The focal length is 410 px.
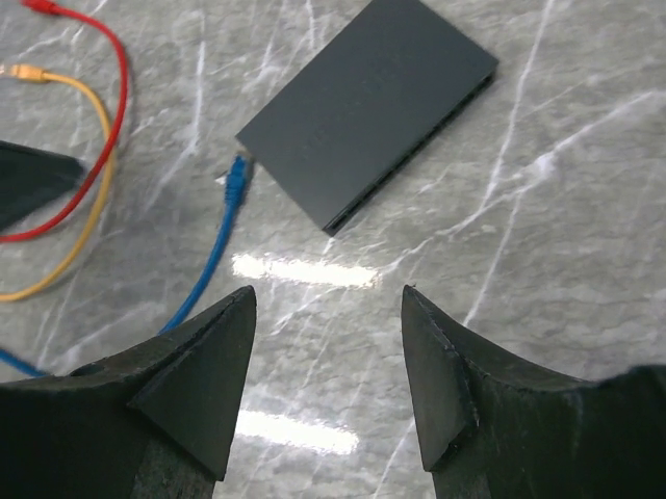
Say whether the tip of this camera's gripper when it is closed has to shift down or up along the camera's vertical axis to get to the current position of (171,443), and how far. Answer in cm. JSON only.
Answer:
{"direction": "down", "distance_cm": 1.9}

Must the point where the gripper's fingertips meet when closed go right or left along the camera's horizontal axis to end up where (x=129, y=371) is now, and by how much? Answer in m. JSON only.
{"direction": "left", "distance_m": 0.033}

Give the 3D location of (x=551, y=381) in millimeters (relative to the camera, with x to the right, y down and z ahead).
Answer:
(34, 22, 66)

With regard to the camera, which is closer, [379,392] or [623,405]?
[623,405]

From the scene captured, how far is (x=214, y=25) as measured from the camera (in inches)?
13.73

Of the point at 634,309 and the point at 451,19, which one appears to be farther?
the point at 451,19

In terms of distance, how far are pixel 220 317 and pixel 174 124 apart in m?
0.283

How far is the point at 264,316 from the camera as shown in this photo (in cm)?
29.5

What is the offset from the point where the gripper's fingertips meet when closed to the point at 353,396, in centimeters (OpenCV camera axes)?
(1.4, 8.1, 12.2)

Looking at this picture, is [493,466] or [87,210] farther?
[87,210]

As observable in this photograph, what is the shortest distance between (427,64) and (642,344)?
21.7 centimetres

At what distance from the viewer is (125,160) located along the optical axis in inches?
13.66

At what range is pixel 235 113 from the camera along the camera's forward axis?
32.9 centimetres

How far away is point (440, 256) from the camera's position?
0.895 ft

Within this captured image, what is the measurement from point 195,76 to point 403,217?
8.53 inches

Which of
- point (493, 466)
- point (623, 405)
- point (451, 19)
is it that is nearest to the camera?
point (623, 405)

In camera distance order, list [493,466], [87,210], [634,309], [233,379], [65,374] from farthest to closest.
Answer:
[87,210] → [65,374] → [634,309] → [233,379] → [493,466]

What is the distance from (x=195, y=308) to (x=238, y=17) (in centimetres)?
24.5

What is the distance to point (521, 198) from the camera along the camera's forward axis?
26.7cm

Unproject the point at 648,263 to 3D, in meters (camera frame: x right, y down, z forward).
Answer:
(0.185, 0.010, 0.243)

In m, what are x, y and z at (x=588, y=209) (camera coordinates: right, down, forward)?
(0.156, -0.024, 0.256)

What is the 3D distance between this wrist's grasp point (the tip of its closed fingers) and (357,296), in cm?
13.4

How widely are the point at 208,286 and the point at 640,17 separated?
13.84 inches

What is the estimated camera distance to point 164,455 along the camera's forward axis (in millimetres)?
75

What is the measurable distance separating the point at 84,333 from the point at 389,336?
0.246 meters

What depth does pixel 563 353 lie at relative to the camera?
246 mm

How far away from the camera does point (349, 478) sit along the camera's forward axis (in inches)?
10.35
